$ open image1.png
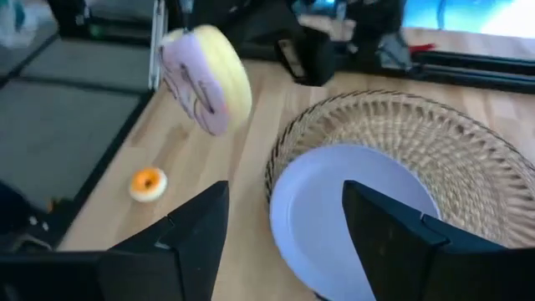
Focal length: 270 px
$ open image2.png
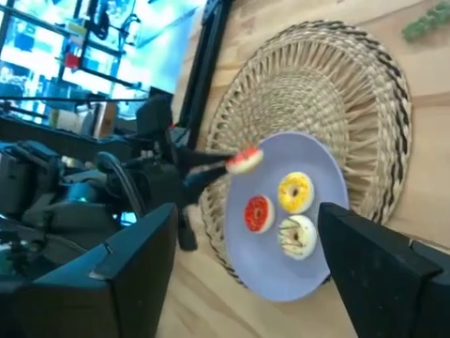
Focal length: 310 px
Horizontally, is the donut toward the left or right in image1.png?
Left
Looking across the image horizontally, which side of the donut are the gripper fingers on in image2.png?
Left
